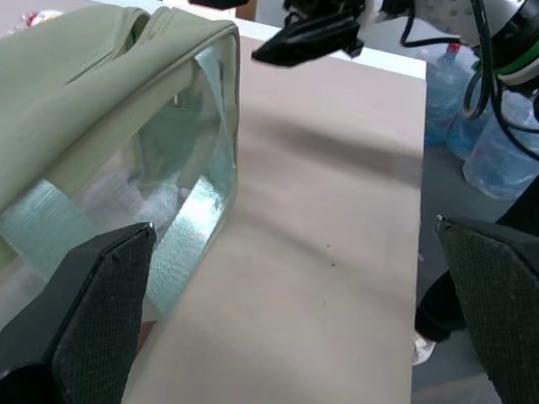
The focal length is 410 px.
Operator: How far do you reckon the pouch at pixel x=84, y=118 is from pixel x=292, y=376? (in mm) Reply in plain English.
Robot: Going straight from the pouch at pixel x=84, y=118 to pixel x=292, y=376 covers 179 mm.
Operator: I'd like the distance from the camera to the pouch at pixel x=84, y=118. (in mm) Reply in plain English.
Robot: Along the camera's viewing axis, the pouch at pixel x=84, y=118 is 155 mm out.
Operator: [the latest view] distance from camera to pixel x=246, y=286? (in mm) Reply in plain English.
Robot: Along the camera's viewing axis, pixel x=246, y=286 is 287 mm out.
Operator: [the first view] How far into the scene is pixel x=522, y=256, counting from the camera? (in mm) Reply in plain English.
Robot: The range from the camera to pixel x=522, y=256 is 73 mm.
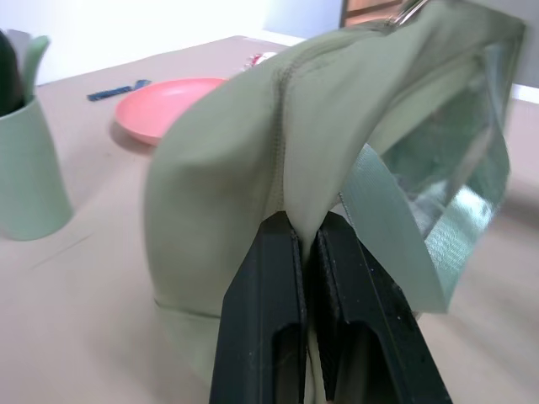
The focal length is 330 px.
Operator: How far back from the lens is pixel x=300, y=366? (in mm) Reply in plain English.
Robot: The z-distance from the camera to pixel x=300, y=366 is 61 mm.
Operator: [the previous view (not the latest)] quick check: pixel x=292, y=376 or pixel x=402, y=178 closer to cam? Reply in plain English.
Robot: Comparing how far pixel x=292, y=376 and pixel x=402, y=178 are from the camera, the nearer is pixel x=292, y=376.
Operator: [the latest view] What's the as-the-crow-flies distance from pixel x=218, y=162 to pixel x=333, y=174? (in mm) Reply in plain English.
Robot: A straight line from pixel x=218, y=162 to pixel x=333, y=174 would be 36 mm long.
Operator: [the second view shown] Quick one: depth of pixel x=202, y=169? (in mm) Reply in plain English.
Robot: The camera sees pixel x=202, y=169 at a depth of 100 mm.
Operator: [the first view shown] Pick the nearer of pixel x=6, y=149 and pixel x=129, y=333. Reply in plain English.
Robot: Of the two, pixel x=6, y=149 and pixel x=129, y=333, the one nearest the camera is pixel x=129, y=333.
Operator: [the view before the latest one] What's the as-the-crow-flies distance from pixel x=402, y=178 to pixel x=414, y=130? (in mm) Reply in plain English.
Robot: The distance from pixel x=402, y=178 to pixel x=414, y=130 is 114 mm.
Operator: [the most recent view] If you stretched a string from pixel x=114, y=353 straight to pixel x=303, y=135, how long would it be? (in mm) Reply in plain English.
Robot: As the crow flies, pixel x=114, y=353 to pixel x=303, y=135 is 185 mm.
